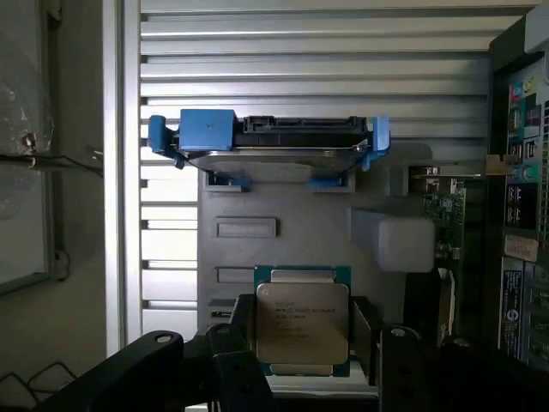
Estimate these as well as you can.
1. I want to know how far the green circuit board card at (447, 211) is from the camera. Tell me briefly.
I'd estimate 25.0 centimetres.
